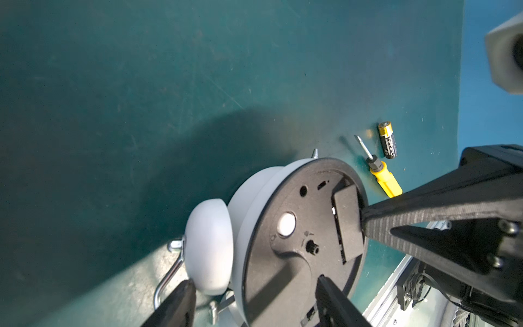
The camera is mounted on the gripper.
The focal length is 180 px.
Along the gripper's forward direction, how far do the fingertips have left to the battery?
around 16.7 cm

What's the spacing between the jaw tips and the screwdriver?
around 22.4 cm

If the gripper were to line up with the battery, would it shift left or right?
right

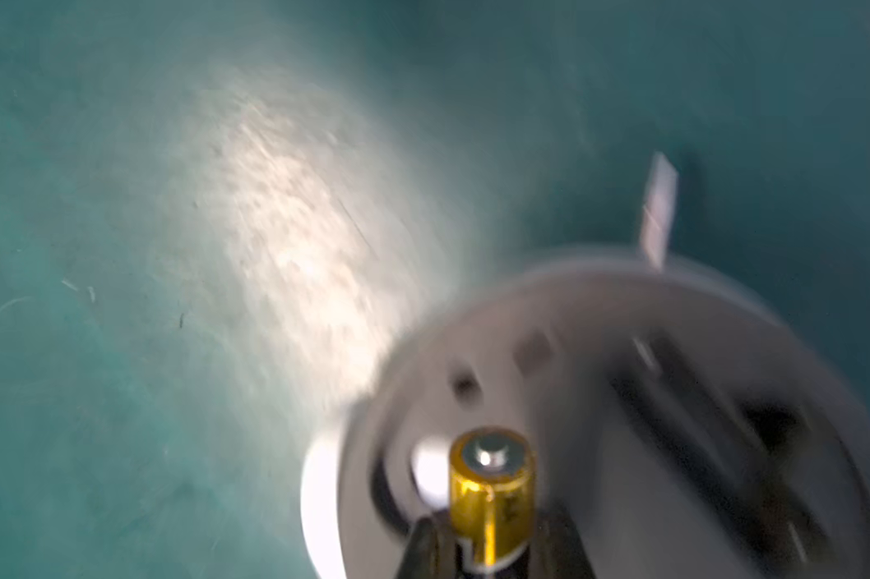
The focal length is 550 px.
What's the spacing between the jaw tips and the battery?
around 2.7 cm

